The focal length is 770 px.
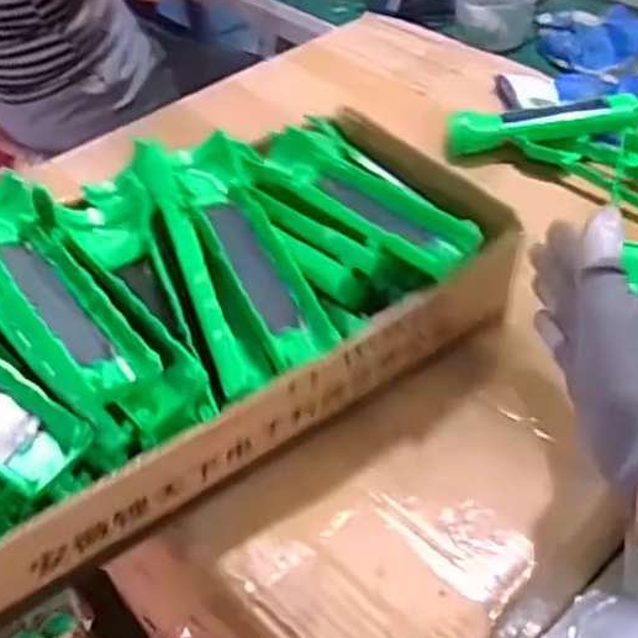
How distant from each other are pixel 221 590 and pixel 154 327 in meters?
0.144

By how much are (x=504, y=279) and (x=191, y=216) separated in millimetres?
204

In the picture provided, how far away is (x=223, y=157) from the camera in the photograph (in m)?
0.478

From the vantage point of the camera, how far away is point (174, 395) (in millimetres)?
397

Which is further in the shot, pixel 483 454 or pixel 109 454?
pixel 483 454

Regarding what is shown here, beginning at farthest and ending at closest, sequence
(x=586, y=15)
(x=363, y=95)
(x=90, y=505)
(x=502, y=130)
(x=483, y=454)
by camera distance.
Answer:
1. (x=586, y=15)
2. (x=363, y=95)
3. (x=502, y=130)
4. (x=483, y=454)
5. (x=90, y=505)

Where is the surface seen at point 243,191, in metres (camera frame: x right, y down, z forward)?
(-0.046, -0.077, 0.465)

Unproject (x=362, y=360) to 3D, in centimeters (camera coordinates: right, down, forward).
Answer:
(2.4, 2.4, 43.2)

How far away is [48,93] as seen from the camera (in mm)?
1079

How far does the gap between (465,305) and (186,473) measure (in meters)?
0.199

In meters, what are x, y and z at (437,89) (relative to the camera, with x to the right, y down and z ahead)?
(0.119, -0.230, 0.764)

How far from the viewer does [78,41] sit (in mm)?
1035

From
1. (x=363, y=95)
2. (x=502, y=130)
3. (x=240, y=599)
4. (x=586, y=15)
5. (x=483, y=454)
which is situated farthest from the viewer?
(x=586, y=15)

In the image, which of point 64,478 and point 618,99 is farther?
point 618,99

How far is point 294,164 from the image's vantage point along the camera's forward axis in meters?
0.508

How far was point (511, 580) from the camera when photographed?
402 millimetres

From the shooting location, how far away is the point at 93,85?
1.092 metres

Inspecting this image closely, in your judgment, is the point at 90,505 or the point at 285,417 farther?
the point at 285,417

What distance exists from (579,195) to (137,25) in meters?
0.771

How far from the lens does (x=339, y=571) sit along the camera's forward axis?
1.347 feet

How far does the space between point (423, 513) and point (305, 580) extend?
0.253 feet

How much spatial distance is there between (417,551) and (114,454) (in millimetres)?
170

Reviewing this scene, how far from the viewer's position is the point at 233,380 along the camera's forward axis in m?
0.395
